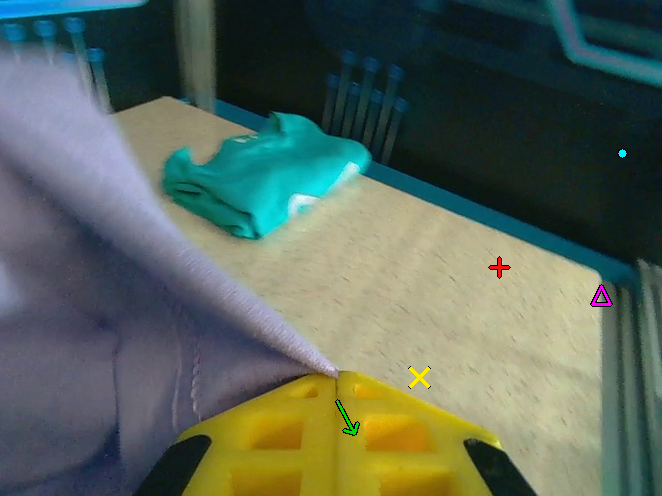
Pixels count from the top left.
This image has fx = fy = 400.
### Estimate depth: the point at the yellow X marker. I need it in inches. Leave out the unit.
13

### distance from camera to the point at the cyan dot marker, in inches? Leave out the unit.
18

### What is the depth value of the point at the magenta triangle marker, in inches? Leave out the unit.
19

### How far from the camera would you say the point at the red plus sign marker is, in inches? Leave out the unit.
18

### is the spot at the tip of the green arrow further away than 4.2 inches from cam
No

